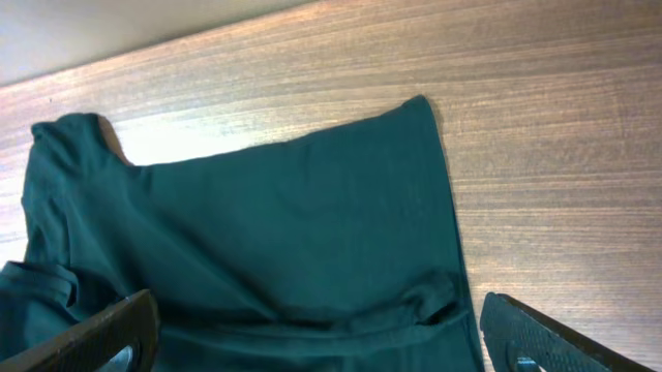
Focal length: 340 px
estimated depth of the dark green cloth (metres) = 0.333
